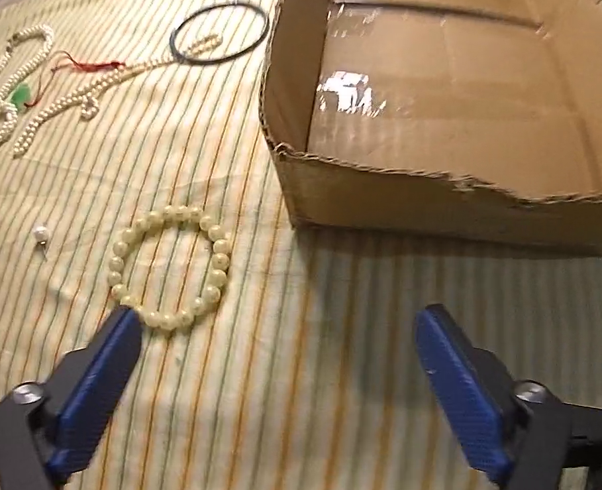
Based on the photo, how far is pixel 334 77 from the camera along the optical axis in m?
0.21

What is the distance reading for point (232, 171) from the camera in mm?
197

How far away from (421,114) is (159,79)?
15.9 cm

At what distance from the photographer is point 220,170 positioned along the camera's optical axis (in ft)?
0.65

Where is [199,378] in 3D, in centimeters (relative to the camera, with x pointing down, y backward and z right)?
(5.6, -16.0, -4.1)

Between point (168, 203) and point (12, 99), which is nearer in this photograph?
point (168, 203)

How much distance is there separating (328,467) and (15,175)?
0.796 ft

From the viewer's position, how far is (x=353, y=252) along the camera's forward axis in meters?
0.18

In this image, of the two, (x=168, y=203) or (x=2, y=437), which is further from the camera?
(x=168, y=203)

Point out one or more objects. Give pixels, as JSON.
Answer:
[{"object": "cream bead bracelet", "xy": [171, 266]}]

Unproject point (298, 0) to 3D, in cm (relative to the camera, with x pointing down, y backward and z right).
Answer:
(-12.1, -17.7, 0.0)

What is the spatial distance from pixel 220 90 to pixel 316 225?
10.7 cm

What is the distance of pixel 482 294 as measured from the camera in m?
0.16

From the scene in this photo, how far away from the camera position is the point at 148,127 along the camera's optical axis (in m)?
0.21

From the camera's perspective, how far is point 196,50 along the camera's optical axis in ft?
0.79

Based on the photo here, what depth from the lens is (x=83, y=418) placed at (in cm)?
6.9

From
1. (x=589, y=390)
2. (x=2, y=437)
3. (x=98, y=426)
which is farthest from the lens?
(x=589, y=390)

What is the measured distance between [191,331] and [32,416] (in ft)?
0.35
